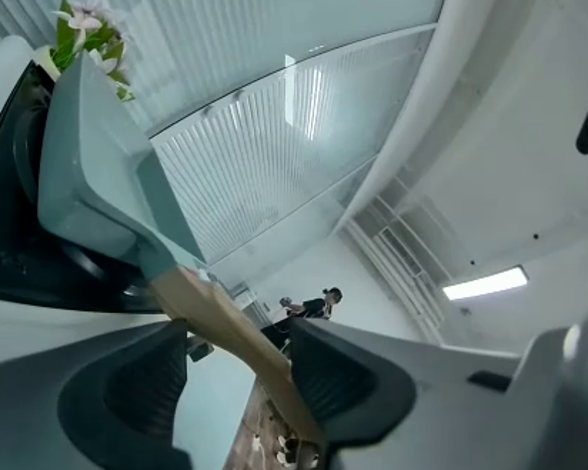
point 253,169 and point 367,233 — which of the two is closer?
point 253,169

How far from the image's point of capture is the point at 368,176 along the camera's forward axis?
226.0 cm

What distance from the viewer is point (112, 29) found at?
14.7 centimetres

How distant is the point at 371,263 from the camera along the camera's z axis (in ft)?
13.341

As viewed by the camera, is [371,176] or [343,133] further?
[371,176]

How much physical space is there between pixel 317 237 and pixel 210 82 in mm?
3161

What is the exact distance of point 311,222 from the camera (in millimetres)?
2373

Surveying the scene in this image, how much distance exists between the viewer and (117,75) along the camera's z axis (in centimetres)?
17.7

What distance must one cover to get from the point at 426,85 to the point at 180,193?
5.915 ft

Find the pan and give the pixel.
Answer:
[96, 170]

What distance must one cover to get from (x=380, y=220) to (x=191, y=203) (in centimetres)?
374.3

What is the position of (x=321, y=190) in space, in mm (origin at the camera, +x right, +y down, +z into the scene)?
(225, -346, 1709)

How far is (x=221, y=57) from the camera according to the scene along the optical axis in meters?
0.385

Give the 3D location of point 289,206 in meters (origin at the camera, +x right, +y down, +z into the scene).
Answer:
(-0.032, -0.200, 1.515)

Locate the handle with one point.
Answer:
(230, 335)

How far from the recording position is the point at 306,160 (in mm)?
1122

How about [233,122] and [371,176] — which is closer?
[233,122]

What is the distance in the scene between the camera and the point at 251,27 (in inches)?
14.35

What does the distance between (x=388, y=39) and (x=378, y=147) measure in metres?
1.172
